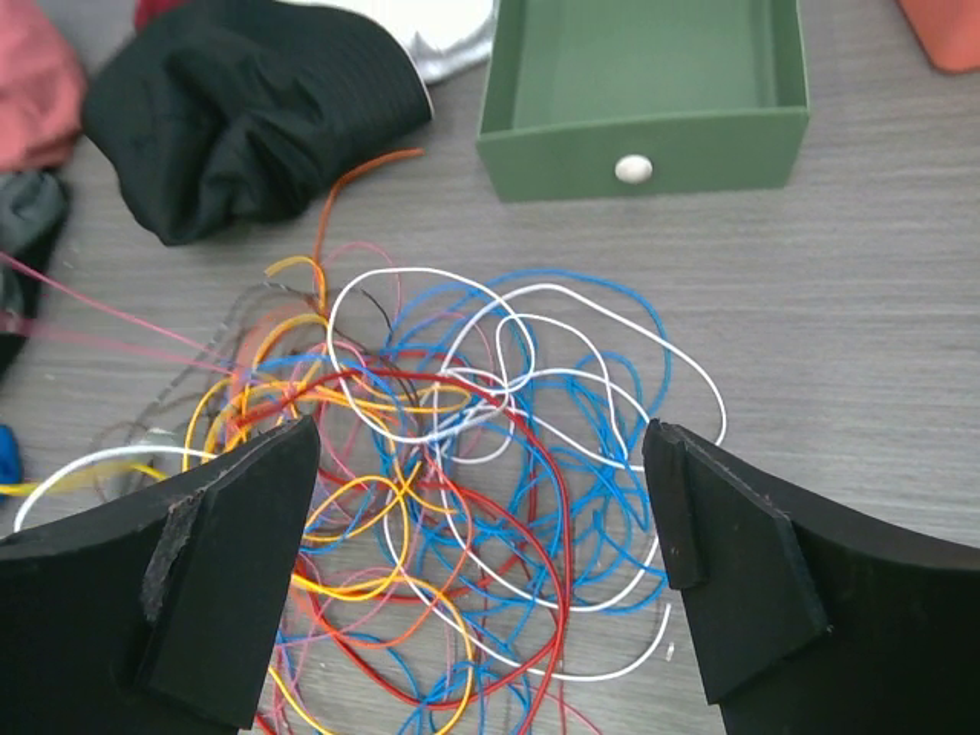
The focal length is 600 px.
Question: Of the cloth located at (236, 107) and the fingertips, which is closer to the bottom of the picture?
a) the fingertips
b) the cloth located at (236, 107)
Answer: a

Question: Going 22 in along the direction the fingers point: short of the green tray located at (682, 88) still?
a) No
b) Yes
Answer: a

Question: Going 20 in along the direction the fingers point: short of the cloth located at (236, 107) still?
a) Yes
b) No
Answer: b

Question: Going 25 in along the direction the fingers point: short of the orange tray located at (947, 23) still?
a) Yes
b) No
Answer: b

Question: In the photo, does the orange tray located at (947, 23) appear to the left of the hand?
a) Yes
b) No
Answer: b

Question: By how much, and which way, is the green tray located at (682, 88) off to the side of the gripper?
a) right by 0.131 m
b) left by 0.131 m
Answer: a

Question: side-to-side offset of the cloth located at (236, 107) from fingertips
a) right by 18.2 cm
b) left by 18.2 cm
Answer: b

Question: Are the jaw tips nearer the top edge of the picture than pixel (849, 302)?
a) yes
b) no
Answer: b

